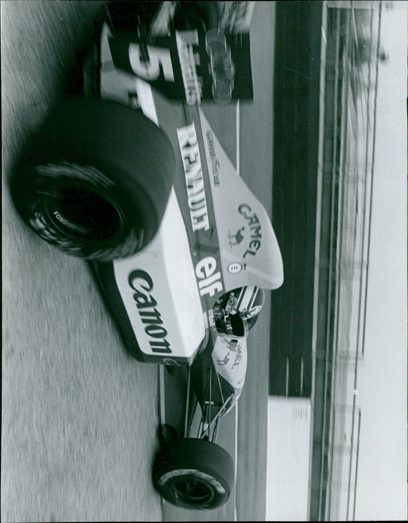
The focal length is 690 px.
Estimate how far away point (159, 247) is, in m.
3.58
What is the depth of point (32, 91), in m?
3.56
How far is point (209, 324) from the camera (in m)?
3.52
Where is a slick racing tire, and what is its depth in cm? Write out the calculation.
Position in the image: (95, 180)
Opposite edges: (50, 243), (139, 111)
Size in pixels = sqrt((139 - 50)^2 + (243 - 111)^2) = 159 px
True size ≈ 77.0 cm
Distance from the camera = focal length * true size / size in pixels = 690 * 77.0 / 159 = 334.2 cm
